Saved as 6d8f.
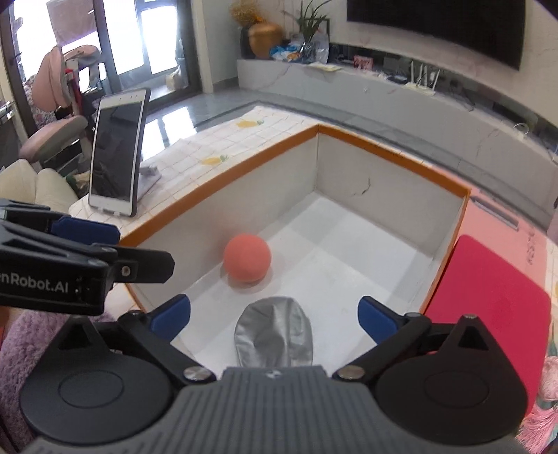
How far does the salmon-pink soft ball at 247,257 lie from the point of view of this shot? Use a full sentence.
The salmon-pink soft ball at 247,257 has a depth from the camera of 10.5 inches.
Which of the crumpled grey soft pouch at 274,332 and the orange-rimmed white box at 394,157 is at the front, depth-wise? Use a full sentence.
Between the crumpled grey soft pouch at 274,332 and the orange-rimmed white box at 394,157, the one more in the foreground is the crumpled grey soft pouch.
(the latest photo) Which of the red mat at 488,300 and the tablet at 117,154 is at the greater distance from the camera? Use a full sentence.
Of the red mat at 488,300 and the tablet at 117,154, the one sitting further away is the tablet.
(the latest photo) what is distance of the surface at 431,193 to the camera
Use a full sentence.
Measured from the camera, the surface at 431,193 is 9.9 inches away.
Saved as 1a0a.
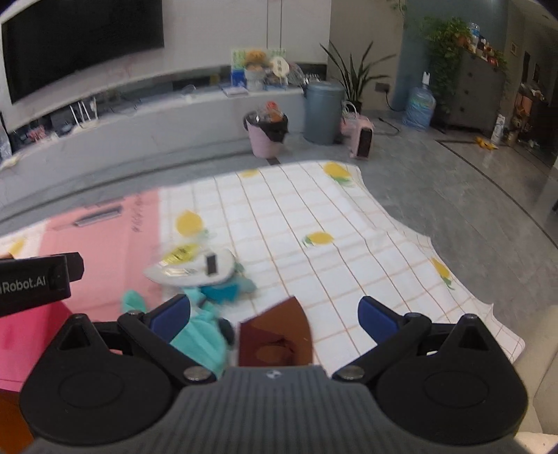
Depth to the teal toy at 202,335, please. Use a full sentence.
The estimated depth of the teal toy at 202,335 from the camera is 10.2 inches.
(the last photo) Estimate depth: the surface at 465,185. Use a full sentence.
The camera sees the surface at 465,185 at a depth of 52.4 inches.
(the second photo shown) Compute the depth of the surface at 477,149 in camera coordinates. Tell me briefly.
The scene depth at the surface at 477,149 is 73.1 inches.
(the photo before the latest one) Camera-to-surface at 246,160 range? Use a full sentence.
Looking through the camera, the surface at 246,160 is about 10.1 inches away.
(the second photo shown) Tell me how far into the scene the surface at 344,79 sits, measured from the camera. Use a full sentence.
The estimated depth of the surface at 344,79 from the camera is 63.0 inches.
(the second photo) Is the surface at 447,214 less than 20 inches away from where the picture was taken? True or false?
False.
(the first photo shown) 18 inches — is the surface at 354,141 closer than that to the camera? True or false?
True.
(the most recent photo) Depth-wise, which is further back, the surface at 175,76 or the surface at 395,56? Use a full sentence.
Comparing the surface at 175,76 with the surface at 395,56, the object at greater depth is the surface at 395,56.
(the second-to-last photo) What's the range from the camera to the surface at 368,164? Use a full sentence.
The estimated depth of the surface at 368,164 from the camera is 11.6 inches.
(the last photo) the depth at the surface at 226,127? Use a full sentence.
The z-distance from the camera to the surface at 226,127 is 59.4 inches.
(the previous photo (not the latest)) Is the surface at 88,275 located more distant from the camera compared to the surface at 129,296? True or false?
False.
